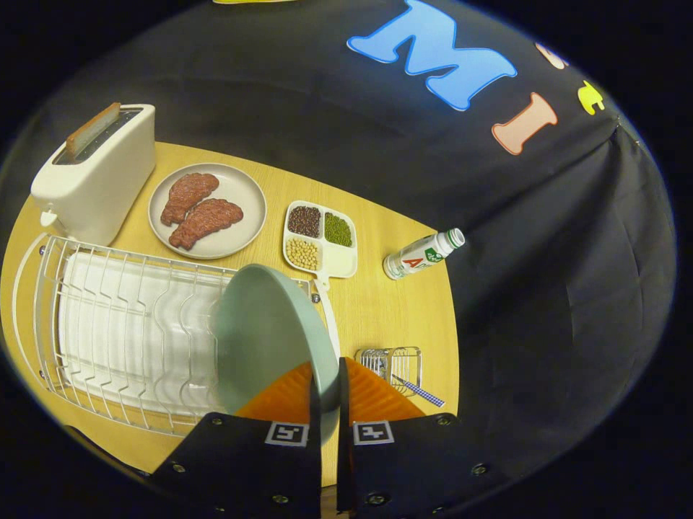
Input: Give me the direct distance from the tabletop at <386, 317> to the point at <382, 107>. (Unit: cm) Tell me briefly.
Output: Just about 54.0 cm.
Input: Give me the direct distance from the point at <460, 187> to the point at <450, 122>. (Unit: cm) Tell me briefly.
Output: Just about 30.4 cm.
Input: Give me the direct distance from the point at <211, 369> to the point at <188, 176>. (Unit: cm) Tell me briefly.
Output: Just about 37.6 cm.
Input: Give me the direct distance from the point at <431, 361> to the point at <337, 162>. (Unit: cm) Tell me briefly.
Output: Just about 63.4 cm.
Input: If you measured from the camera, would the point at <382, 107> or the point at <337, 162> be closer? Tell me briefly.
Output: the point at <382, 107>
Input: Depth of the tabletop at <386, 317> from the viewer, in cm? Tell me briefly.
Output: Around 47.5 cm.
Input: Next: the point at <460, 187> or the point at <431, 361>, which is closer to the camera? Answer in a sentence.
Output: I'd say the point at <431, 361>.
